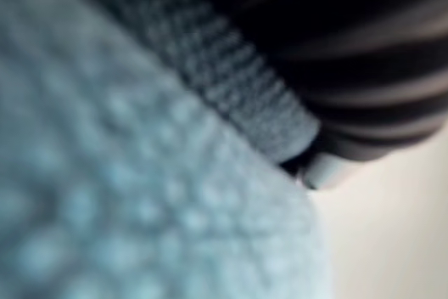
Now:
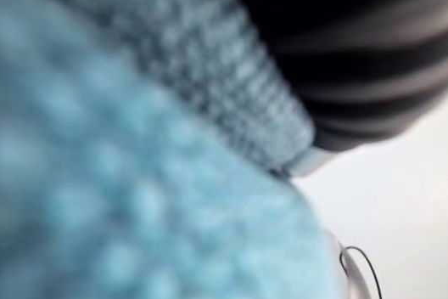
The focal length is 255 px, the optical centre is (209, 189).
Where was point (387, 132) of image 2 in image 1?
on the gripper
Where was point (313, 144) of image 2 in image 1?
on the gripper
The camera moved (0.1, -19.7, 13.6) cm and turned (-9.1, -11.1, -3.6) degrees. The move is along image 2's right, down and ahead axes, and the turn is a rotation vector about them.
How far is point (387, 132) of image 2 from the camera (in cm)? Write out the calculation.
In image 1: it moves with the camera, so can't triangulate
Depth by eye ≈ 6.1 cm
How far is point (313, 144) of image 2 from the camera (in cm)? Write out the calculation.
In image 1: it moves with the camera, so can't triangulate
Depth by eye ≈ 6.8 cm
